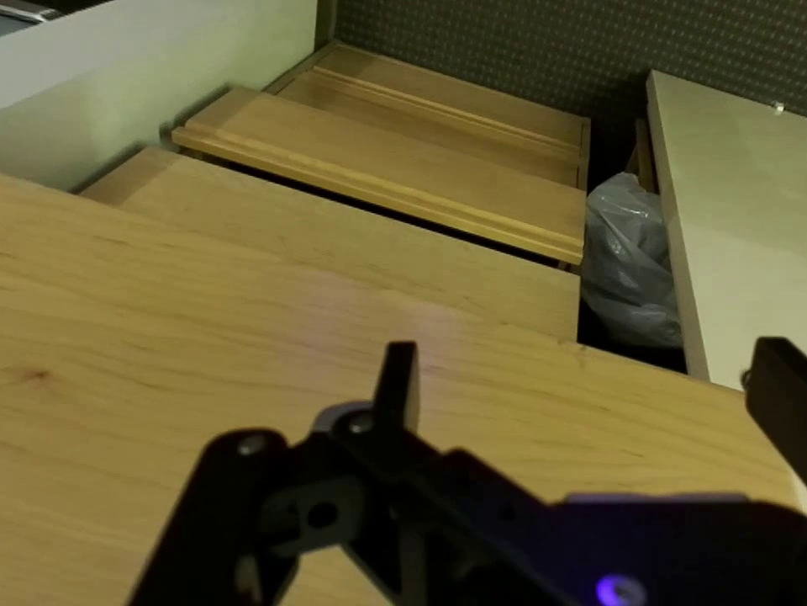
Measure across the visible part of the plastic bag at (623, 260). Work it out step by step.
Real size ~ 29.5 cm
Endpoints: (611, 179), (636, 344)
Size in the image = sqrt((636 - 611)**2 + (344 - 179)**2) = 167 px
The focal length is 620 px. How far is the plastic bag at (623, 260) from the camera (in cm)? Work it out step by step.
Distance = focal length * real size / size in the image = 620 * 29.5 / 167 = 109.5 cm
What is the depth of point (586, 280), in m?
1.082
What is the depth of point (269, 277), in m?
0.253
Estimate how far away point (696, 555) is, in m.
0.085
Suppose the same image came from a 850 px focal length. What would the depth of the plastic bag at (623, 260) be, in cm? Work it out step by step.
Distance = focal length * real size / size in the image = 850 * 29.5 / 167 = 150.1 cm
